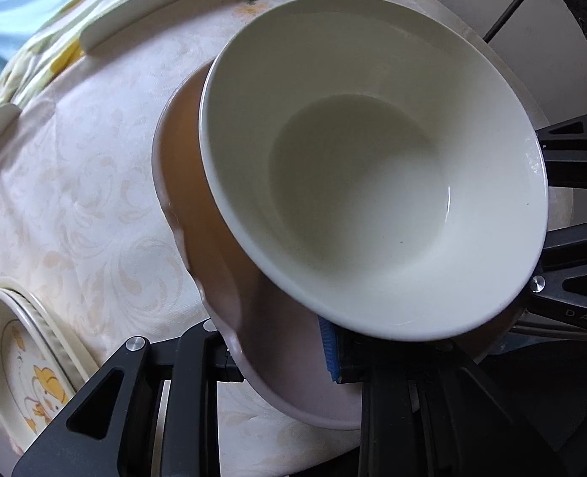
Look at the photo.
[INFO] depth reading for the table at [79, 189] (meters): 0.132
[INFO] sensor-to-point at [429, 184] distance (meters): 0.093
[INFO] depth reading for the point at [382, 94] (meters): 0.093
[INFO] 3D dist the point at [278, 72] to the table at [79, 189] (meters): 0.157
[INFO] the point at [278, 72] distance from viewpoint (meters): 0.076
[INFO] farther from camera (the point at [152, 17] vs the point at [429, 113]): point at [152, 17]
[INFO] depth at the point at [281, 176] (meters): 0.090
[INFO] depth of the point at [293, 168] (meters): 0.091
